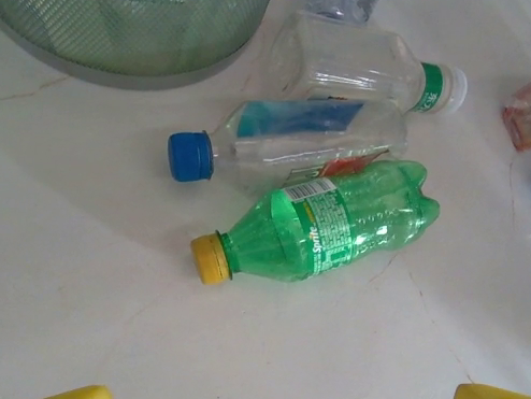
Query: Nudge the yellow cap at (206, 247) a little leftward in the picture: are the green bottle at (312, 228) and the yellow cap at (206, 247) then closer together or further apart?
Result: Further apart.
Query: Shove the blue cap at (190, 153) away from the green bottle at (312, 228): does it go left or right in this picture?
Result: Left.
Query: Compared with the blue cap at (190, 153), is the green bottle at (312, 228) the object that calls for a narrower grip from the robot hand?
Result: No.
